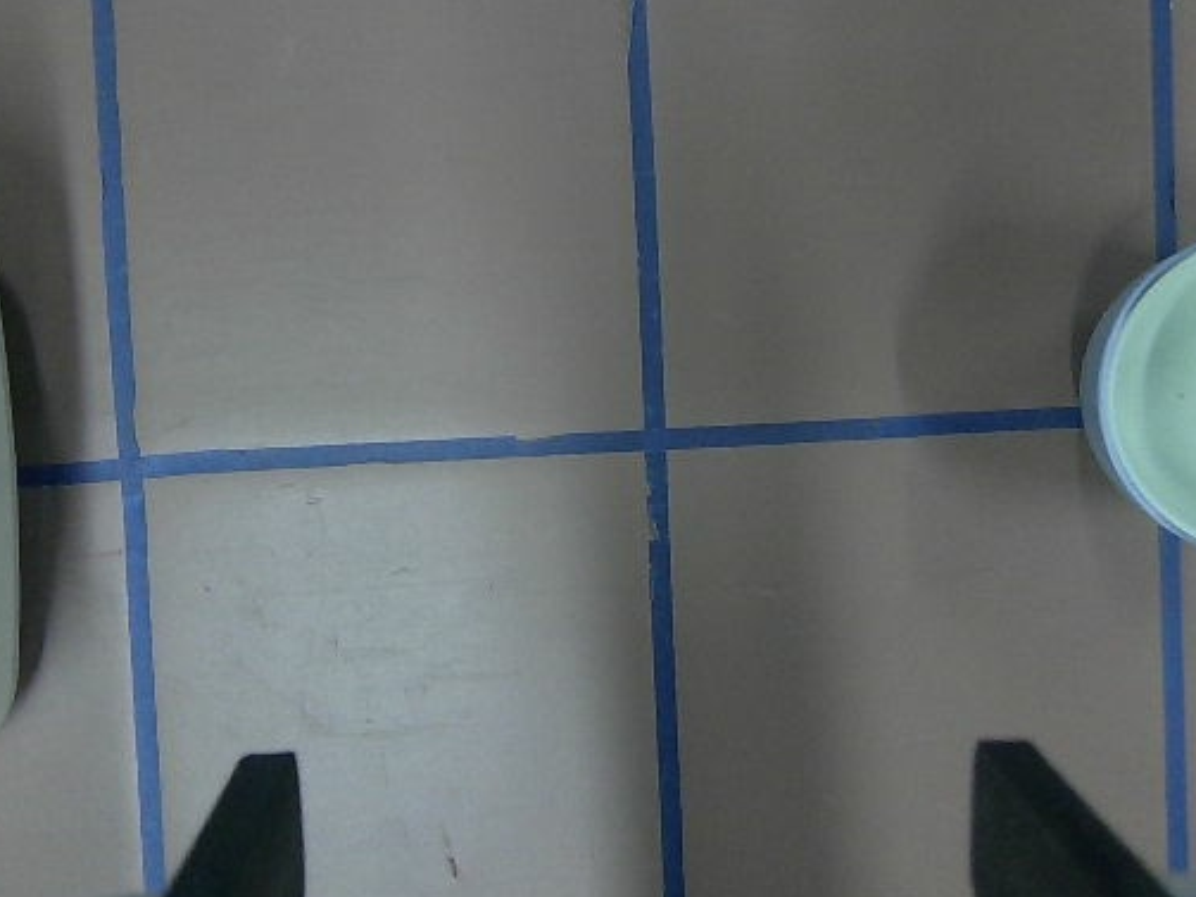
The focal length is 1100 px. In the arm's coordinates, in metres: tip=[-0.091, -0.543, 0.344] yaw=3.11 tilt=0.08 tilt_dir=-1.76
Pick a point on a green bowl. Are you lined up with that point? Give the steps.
Green bowl: at (1190, 372)
Going straight down, the gripper lands at: (562, 480)
Error right in the picture: about 0.287 m
Error up in the picture: about 0.047 m
Picture right, in the arm's axes = (cos(yaw), sin(yaw)) = (cos(3.11), sin(3.11)) = (-1.000, 0.032)
Picture up, in the arm's axes = (-sin(yaw), cos(yaw)) = (-0.032, -1.000)
Move = error right * picture right + error up * picture up = 0.287 * (-1.000, 0.032) + 0.047 * (-0.032, -1.000) = (-0.289, -0.038) m
Target = tip + move = (-0.091, -0.543) + (-0.289, -0.038) = (-0.380, -0.581) m
Distance to move = sqrt((-0.289)^2 + (-0.038)^2) = 0.291 m
Lined up (within 0.02 m)? 0.291 >= 0.02, so no
